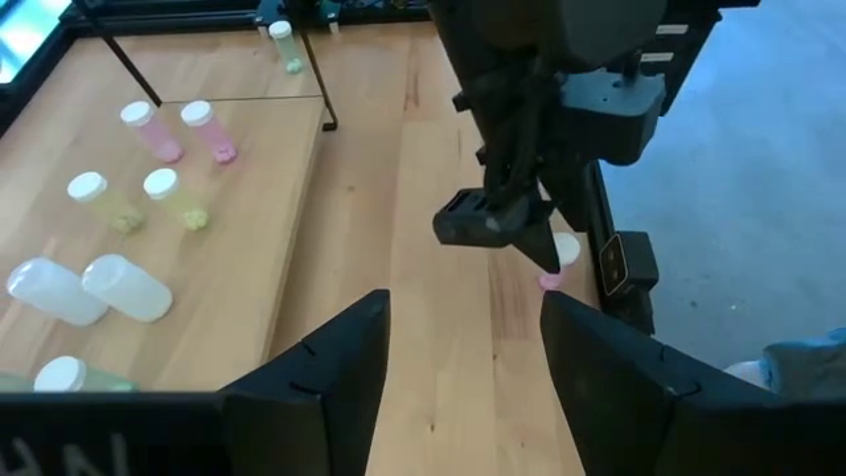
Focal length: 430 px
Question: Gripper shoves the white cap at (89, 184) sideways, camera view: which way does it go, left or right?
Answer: Left.

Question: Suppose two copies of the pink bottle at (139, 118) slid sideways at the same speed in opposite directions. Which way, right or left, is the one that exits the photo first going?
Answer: Left.

